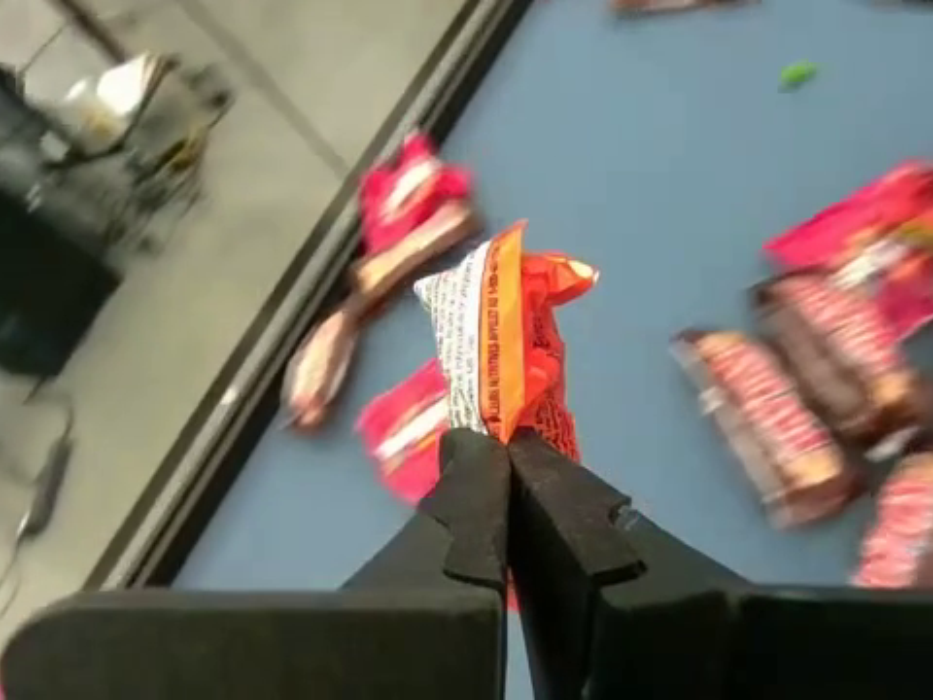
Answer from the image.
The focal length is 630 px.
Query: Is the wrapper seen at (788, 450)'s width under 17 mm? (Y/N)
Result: N
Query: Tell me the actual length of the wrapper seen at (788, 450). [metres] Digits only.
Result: 0.087
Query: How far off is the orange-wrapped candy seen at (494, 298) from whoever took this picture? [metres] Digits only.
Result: 0.115
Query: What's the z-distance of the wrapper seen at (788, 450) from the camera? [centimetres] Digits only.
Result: 24.4
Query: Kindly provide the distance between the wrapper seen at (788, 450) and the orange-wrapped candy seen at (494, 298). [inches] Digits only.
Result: 7.3
